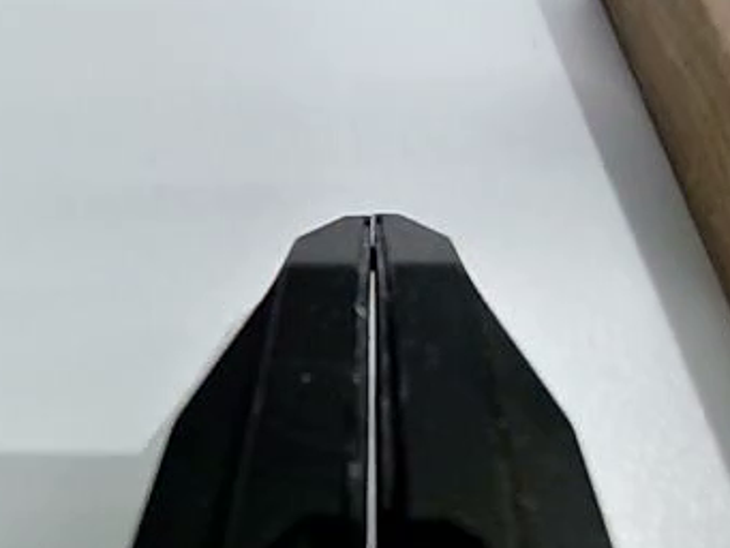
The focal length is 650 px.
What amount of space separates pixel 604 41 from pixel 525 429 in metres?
0.123

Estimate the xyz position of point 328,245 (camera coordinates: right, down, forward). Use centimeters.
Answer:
(-0.5, -0.4, 8.2)

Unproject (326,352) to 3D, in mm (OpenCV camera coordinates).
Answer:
(-4, 8, 67)

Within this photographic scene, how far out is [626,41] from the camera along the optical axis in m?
0.154

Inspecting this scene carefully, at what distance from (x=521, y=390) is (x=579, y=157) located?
0.087 metres

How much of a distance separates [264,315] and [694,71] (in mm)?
111

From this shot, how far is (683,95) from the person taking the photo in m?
0.135

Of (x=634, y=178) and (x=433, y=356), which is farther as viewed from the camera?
(x=634, y=178)

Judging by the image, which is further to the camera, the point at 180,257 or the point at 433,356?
the point at 180,257

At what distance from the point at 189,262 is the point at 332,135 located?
1.54 inches

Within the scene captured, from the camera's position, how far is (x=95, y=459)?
10.6 cm

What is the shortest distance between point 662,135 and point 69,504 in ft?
0.443

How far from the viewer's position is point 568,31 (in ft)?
0.502

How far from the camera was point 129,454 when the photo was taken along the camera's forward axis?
0.348 ft

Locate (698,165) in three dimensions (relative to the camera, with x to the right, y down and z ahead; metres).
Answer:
(0.069, -0.022, 0.131)

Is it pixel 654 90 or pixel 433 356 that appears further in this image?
pixel 654 90

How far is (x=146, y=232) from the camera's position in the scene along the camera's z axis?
0.122m

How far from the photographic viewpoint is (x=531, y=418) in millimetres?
63

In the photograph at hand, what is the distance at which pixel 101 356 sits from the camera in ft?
0.368

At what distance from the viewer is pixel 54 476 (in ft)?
0.342

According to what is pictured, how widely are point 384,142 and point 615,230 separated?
5.0 cm
